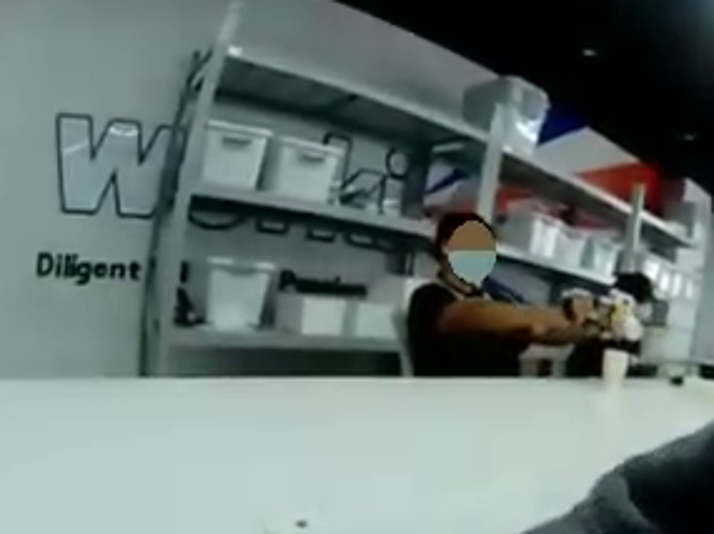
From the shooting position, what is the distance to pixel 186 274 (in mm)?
2570

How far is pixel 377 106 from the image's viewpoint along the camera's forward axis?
8.353ft

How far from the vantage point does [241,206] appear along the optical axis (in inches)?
105.46

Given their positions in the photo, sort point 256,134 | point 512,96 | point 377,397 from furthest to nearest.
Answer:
point 512,96 → point 256,134 → point 377,397

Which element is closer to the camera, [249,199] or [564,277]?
[249,199]

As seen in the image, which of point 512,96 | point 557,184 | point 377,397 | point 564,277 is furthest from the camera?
point 564,277

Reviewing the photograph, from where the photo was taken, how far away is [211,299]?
2.201 meters

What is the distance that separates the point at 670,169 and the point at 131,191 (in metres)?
4.987

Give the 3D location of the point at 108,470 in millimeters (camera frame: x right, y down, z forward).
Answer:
(-260, 179, 465)

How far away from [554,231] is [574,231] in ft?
0.919

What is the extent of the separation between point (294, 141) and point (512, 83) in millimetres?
1407

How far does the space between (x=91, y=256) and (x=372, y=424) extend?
207.8 cm

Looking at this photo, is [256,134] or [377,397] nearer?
[377,397]

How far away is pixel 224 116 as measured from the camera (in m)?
2.609

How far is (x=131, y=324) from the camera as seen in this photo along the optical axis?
2.441 metres

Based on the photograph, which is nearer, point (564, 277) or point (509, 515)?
point (509, 515)

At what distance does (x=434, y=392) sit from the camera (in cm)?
106.2

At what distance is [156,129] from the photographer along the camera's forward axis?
8.108ft

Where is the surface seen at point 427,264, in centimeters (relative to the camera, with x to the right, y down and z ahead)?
(43.3, -1.6, 330.0)

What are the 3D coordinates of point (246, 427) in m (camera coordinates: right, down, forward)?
(-0.152, 0.201, 0.673)

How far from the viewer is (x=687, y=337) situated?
14.829ft

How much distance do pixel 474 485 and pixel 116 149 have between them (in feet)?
7.921

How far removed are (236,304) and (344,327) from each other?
52.4cm
